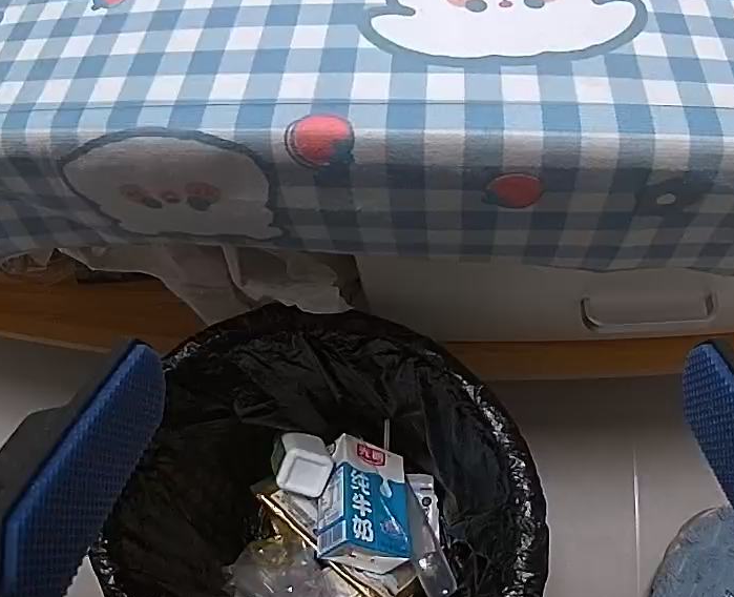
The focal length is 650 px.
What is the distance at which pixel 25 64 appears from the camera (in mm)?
275

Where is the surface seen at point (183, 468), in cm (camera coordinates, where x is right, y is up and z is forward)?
(-14.2, -13.5, 47.7)

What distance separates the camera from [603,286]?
16.23 inches

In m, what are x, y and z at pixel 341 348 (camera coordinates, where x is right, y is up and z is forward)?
(-0.017, -0.034, 0.444)

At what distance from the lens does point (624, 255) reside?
0.293 meters

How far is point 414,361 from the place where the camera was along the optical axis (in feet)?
1.383

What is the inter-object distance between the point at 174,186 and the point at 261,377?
234 millimetres

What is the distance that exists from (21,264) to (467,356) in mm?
408

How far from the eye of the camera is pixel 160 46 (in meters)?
0.269

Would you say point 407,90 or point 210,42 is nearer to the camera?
point 407,90

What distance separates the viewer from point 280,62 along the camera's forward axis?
25.7cm

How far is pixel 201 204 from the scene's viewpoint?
28.2 centimetres

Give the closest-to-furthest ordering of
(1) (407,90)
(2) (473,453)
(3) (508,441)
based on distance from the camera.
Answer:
(1) (407,90)
(3) (508,441)
(2) (473,453)

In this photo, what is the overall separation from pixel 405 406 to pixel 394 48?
0.304m

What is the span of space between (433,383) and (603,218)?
0.194 metres

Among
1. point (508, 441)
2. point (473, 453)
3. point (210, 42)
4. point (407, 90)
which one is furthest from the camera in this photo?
point (473, 453)

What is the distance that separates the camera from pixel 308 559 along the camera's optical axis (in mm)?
502

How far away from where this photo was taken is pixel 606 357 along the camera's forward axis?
493mm

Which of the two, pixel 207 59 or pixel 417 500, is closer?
pixel 207 59

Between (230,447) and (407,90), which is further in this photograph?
(230,447)

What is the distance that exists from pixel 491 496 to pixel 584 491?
0.249 m

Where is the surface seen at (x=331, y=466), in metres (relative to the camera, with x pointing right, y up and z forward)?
(-0.031, -0.140, 0.529)

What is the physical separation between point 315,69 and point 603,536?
53.6cm
